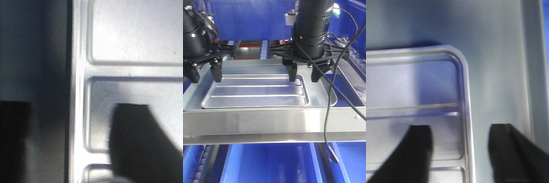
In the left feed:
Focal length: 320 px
camera range to the tray at pixel (177, 32)	6.2 in
distance from the tray at pixel (177, 32) to pixel (163, 45)	0.4 in
3D distance between pixel (12, 47) and pixel (49, 74)	0.9 in
pixel (90, 26) z distance from camera	6.0 in
pixel (49, 74) observed depth	6.3 in
pixel (135, 56) z-depth	6.3 in
pixel (181, 52) z-depth	6.3 in
